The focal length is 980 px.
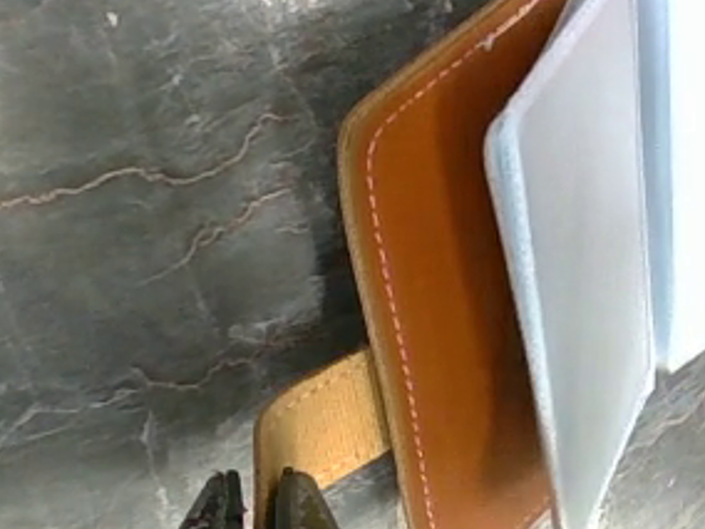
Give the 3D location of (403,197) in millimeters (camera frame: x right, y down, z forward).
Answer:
(7, -9, 136)

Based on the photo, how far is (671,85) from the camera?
18.3 centimetres

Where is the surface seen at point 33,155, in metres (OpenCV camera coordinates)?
(-0.040, -0.014, 0.120)

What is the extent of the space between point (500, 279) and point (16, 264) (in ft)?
0.25

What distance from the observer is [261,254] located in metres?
0.15

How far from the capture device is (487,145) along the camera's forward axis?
135 mm

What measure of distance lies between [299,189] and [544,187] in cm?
3.6

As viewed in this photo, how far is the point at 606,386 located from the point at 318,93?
77 mm

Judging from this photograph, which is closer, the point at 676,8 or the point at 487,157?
the point at 487,157

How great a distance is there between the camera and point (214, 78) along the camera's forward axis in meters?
0.14

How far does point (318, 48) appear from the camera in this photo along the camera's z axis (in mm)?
145

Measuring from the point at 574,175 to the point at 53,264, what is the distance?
8.0cm

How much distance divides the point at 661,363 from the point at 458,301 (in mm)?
80

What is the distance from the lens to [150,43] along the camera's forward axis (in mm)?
127

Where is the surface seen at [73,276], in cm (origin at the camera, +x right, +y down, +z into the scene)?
(-3.7, 0.2, 12.9)

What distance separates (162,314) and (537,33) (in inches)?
2.85

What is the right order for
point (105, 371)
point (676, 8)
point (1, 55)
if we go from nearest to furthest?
point (1, 55) < point (105, 371) < point (676, 8)

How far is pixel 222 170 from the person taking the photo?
13.9cm

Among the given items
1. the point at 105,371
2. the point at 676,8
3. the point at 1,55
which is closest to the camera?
the point at 1,55

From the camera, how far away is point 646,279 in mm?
197

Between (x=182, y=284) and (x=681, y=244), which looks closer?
(x=182, y=284)

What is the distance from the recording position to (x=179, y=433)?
0.485ft
